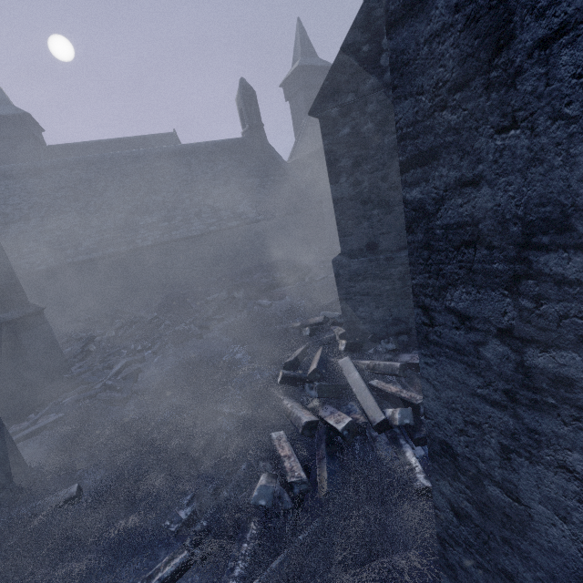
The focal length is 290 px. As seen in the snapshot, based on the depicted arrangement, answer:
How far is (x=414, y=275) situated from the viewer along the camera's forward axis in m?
1.65

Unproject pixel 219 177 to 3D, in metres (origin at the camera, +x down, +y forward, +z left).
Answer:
(-7.87, 20.06, 4.98)

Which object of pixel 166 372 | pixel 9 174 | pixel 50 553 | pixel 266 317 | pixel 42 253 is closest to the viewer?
pixel 50 553

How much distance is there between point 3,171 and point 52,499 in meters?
22.0

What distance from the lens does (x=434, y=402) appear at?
183 cm

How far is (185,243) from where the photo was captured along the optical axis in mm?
16859

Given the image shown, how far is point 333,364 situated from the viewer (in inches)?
227

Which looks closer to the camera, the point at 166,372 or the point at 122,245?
the point at 166,372

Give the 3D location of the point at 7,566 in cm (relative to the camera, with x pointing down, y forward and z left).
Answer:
(307, 326, 318)

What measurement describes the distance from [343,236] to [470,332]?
405cm

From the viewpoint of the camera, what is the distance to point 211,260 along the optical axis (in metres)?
17.7

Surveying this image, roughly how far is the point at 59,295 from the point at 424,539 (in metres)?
17.8

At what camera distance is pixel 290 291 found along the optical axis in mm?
10953

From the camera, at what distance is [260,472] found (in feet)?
12.2

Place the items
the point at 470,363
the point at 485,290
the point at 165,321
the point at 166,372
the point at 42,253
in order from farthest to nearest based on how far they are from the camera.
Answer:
the point at 42,253, the point at 165,321, the point at 166,372, the point at 470,363, the point at 485,290

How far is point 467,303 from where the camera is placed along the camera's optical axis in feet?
4.63

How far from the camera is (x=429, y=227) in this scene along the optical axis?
57.9 inches

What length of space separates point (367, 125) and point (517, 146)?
4099mm

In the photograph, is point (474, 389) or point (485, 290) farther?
point (474, 389)

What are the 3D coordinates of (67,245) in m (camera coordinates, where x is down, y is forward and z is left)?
(-2.38, 15.10, 11.59)

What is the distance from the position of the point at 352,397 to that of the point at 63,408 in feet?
20.8

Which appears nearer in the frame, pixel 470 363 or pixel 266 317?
pixel 470 363

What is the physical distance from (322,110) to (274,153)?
1935 cm
